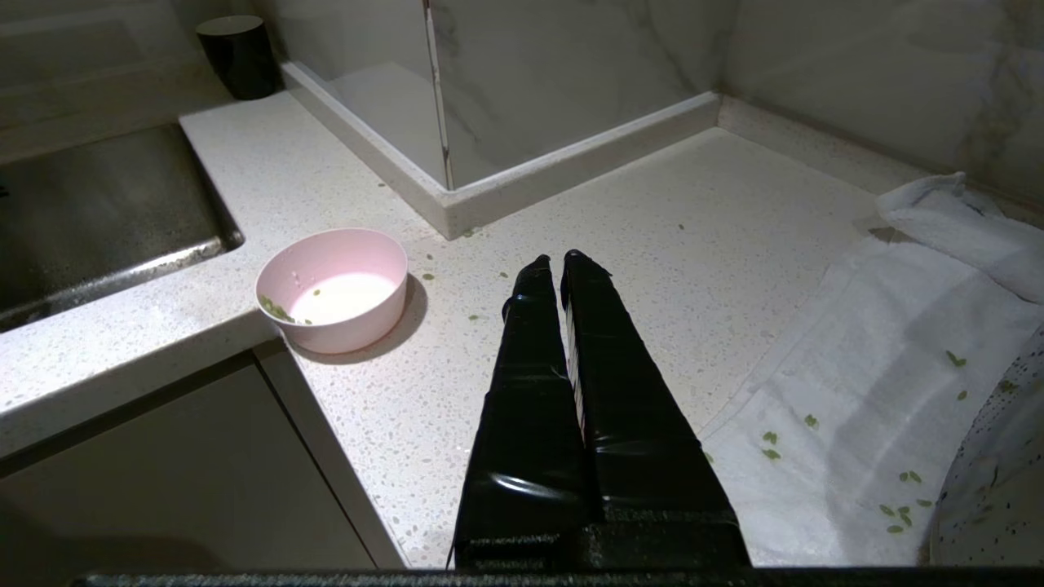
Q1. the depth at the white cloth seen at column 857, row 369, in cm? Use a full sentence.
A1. From the lens, the white cloth seen at column 857, row 369 is about 39.1 centimetres away.

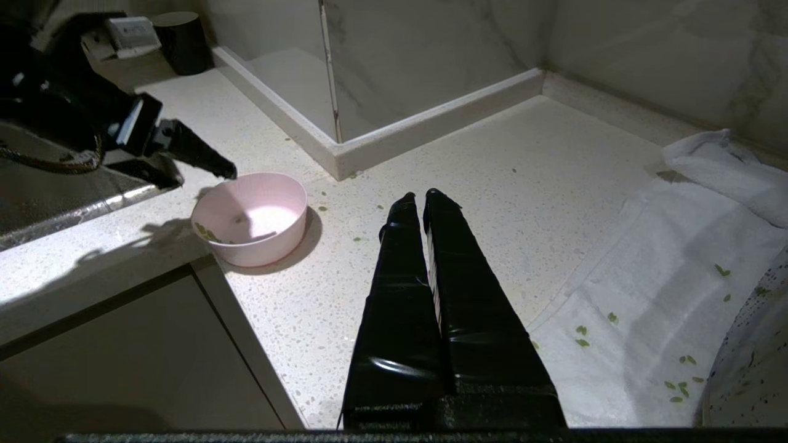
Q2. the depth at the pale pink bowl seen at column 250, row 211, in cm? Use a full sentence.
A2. From the lens, the pale pink bowl seen at column 250, row 211 is about 48.1 centimetres away.

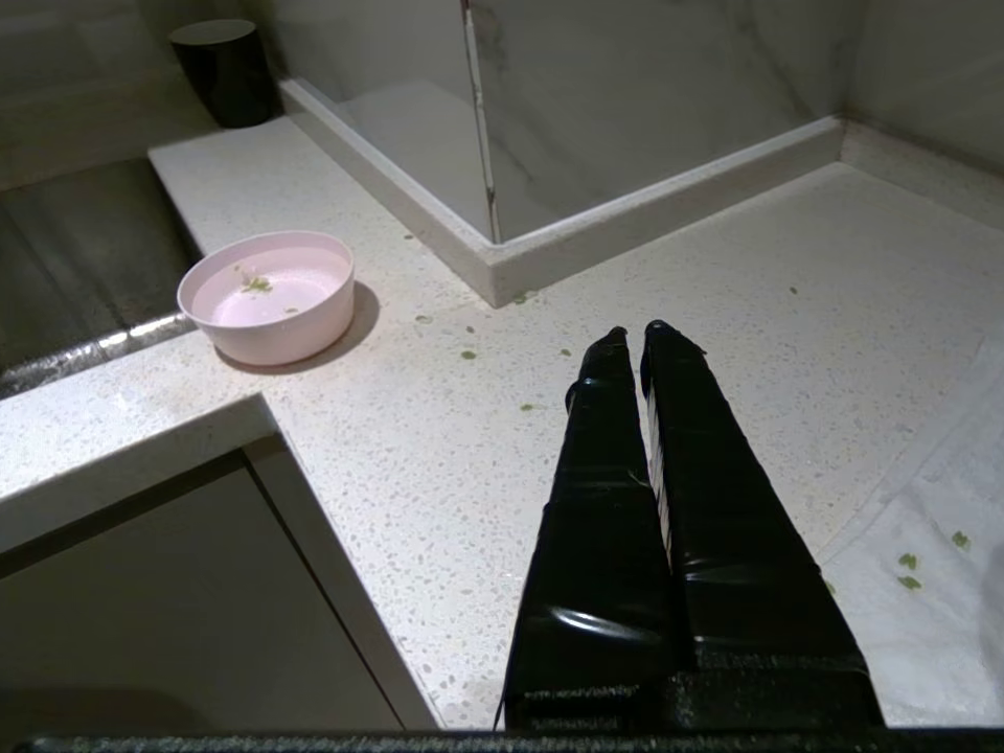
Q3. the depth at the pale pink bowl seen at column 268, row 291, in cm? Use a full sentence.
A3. From the lens, the pale pink bowl seen at column 268, row 291 is about 54.2 centimetres away.

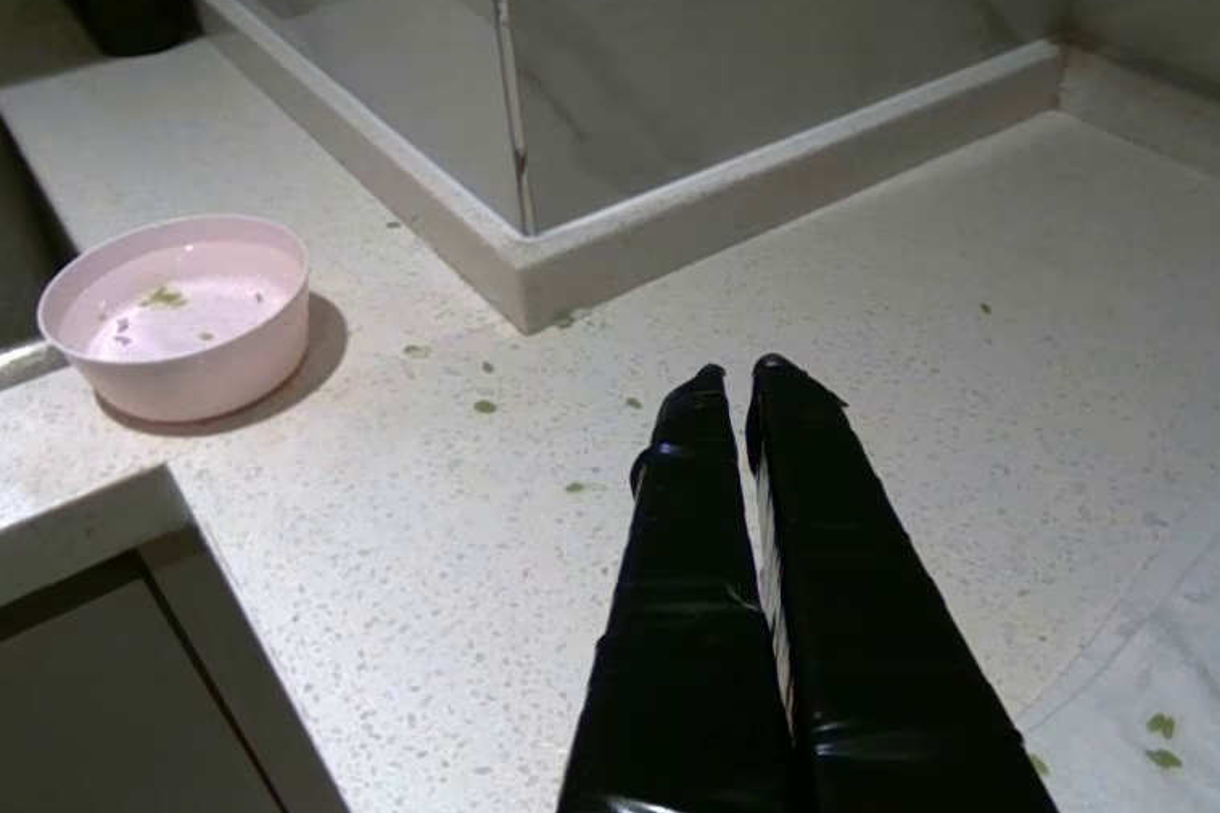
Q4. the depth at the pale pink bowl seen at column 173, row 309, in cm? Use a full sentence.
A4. From the lens, the pale pink bowl seen at column 173, row 309 is about 54.1 centimetres away.

